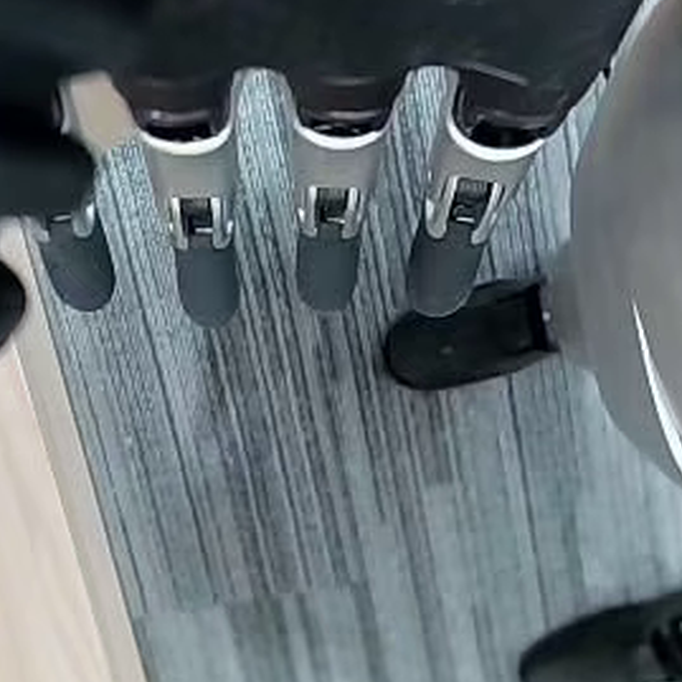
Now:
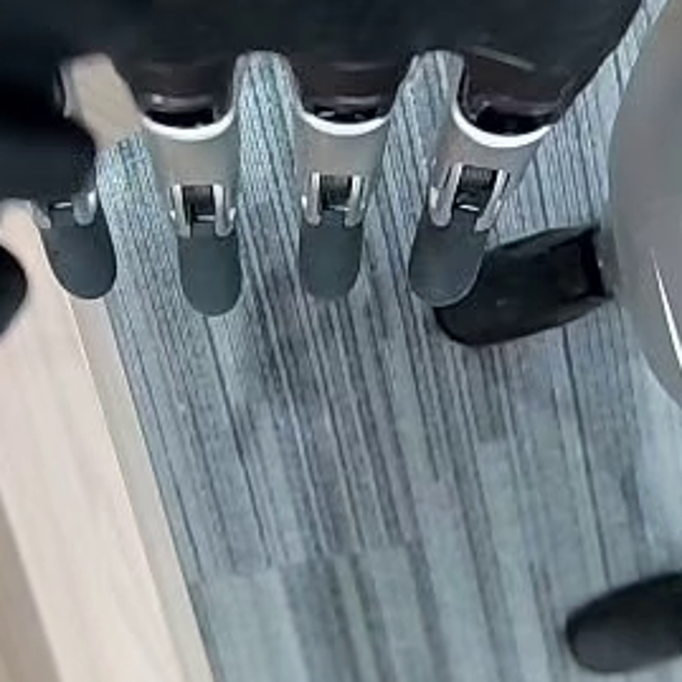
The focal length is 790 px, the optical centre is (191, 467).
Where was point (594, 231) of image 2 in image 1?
[540, 286]
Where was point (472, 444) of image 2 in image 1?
[419, 488]
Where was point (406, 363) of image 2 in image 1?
[356, 406]
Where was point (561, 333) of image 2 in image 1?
[506, 382]
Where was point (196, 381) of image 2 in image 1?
[144, 416]
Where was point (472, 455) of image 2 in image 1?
[418, 498]
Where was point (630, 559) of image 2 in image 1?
[568, 603]
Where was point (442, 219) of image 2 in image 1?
on the gripper
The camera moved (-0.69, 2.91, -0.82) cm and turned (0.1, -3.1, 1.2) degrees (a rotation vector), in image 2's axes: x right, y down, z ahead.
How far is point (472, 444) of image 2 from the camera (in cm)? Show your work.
Match in image 1: (419, 488)
Lens distortion: small
Corrected for the turn = (419, 488) rotated by (-0.1, 3.1, -1.2) degrees = (467, 484)
Parallax in y = 484 − 444 = 40 px
Pixels from centre = 484 − 467 = 17 px
Depth = (focal length × move down − pixels from centre × move ahead) / parallax = (790 × 2.91 − 17 × (-0.82)) / 40 = (2298.9 − (-13.94)) / 40 = 2312.84 / 40 = 57.8 cm
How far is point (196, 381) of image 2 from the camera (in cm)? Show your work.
Match in image 1: (144, 416)
Lens distortion: small
Corrected for the turn = (144, 416) rotated by (-0.1, 3.1, -1.2) degrees = (186, 418)
Parallax in y = 418 − 381 = 37 px
Pixels from centre = 418 − 467 = -49 px
Depth = (focal length × move down − pixels from centre × move ahead) / parallax = (790 × 2.91 − (-49) × (-0.82)) / 37 = (2298.9 − 40.18) / 37 = 2258.72 / 37 = 61.0 cm
